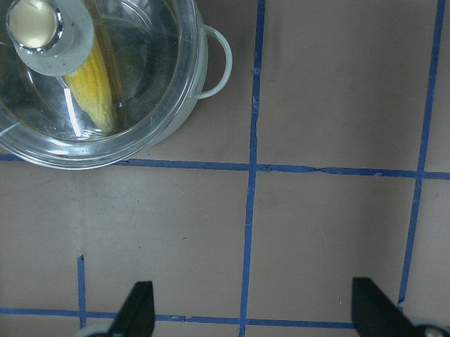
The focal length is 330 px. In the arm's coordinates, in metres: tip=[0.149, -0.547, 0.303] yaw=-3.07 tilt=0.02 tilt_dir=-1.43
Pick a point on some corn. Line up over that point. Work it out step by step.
Corn: at (95, 92)
Going straight down, the gripper lands at: (235, 188)
Gap right in the picture ≈ -0.152 m
Gap up in the picture ≈ 0.124 m
Picture right, in the arm's axes = (cos(yaw), sin(yaw)) = (cos(-3.07), sin(-3.07)) = (-0.997, -0.072)
Picture up, in the arm's axes = (-sin(yaw), cos(yaw)) = (0.072, -0.997)
Move = gap right × picture right + gap up × picture up = -0.152 × (-0.997, -0.072) + 0.124 × (0.072, -0.997) = (0.160, -0.113) m
Target = tip + move = (0.149, -0.547) + (0.160, -0.113) = (0.309, -0.660) m
Length of the move = √(0.160² + (-0.113)²) = 0.196 m
Lined up before the move (within 0.02 m)? 0.196 ≥ 0.02, so no
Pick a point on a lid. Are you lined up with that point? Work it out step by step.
Lid: at (140, 76)
Going straight down, the gripper lands at: (235, 188)
Gap right in the picture ≈ -0.117 m
Gap up in the picture ≈ 0.150 m
Picture right, in the arm's axes = (cos(yaw), sin(yaw)) = (cos(-3.07), sin(-3.07)) = (-0.997, -0.072)
Picture up, in the arm's axes = (-sin(yaw), cos(yaw)) = (0.072, -0.997)
Move = gap right × picture right + gap up × picture up = -0.117 × (-0.997, -0.072) + 0.150 × (0.072, -0.997) = (0.127, -0.141) m
Target = tip + move = (0.149, -0.547) + (0.127, -0.141) = (0.276, -0.688) m
Length of the move = √(0.127² + (-0.141)²) = 0.190 m
Lined up (within 0.02 m)? 0.190 ≥ 0.02, so no
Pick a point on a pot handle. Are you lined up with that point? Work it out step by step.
Pot handle: at (215, 60)
Going straight down, the gripper lands at: (235, 188)
Gap right in the picture ≈ -0.025 m
Gap up in the picture ≈ 0.174 m
Picture right, in the arm's axes = (cos(yaw), sin(yaw)) = (cos(-3.07), sin(-3.07)) = (-0.997, -0.072)
Picture up, in the arm's axes = (-sin(yaw), cos(yaw)) = (0.072, -0.997)
Move = gap right × picture right + gap up × picture up = -0.025 × (-0.997, -0.072) + 0.174 × (0.072, -0.997) = (0.037, -0.172) m
Target = tip + move = (0.149, -0.547) + (0.037, -0.172) = (0.186, -0.719) m
Length of the move = √(0.037² + (-0.172)²) = 0.176 m
Lined up (within 0.02 m)? 0.176 ≥ 0.02, so no
